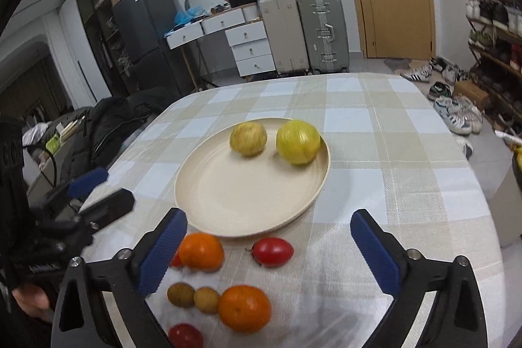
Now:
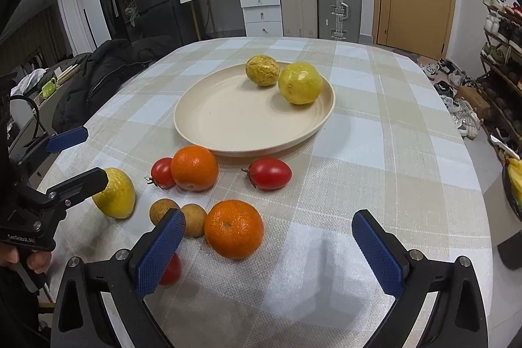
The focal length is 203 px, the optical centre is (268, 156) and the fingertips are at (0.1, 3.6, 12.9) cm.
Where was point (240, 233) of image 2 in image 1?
[250, 315]
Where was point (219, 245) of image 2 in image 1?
[232, 325]
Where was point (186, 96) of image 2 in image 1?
[184, 169]
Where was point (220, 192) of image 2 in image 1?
[229, 270]
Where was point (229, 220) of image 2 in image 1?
[239, 306]
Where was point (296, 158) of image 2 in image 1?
[298, 229]
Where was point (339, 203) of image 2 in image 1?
[343, 269]
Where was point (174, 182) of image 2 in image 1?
[185, 265]
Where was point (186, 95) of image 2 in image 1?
[183, 169]
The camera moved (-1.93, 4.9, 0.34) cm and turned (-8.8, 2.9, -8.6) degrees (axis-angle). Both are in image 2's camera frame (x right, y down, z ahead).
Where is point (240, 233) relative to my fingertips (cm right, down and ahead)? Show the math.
Same point in image 1: (250, 315)
Lens distortion: too large to triangulate
Depth ≈ 13.3 cm
Right of the camera ≈ -1.9 cm
Down from the camera ≈ 5.4 cm
From the fingertips = (right, down, depth) − fingertips = (-1.9, 5.4, 13.3) − (0.1, 3.6, 12.9) = (-2.0, 1.8, 0.4) cm
If I closed now, would that point be between the fingertips? maybe
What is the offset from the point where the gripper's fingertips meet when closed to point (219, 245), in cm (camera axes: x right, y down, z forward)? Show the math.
Same point in image 1: (232, 325)
Lens distortion: too large to triangulate
Depth ≈ 13.1 cm
Right of the camera ≈ -3.5 cm
Down from the camera ≈ 6.3 cm
From the fingertips = (right, down, depth) − fingertips = (-3.5, 6.3, 13.1) − (0.1, 3.6, 12.9) = (-3.6, 2.7, 0.2) cm
If I closed now, would that point be between the fingertips? no
